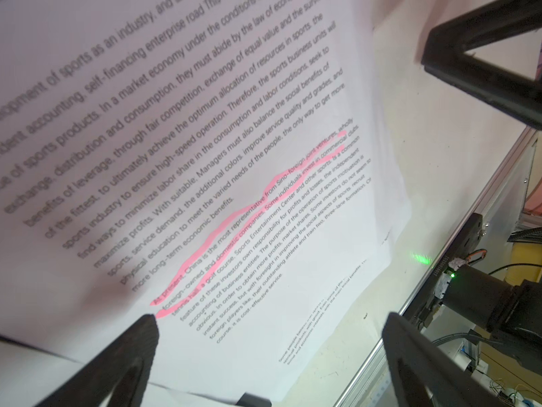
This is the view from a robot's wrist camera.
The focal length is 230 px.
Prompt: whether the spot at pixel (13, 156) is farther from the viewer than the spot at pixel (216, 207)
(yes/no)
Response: No

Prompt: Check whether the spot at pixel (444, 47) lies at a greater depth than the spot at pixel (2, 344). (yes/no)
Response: Yes

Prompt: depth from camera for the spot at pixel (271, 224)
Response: Looks like 13.4cm.

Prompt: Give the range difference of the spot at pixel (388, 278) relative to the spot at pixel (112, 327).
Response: by 14.7cm

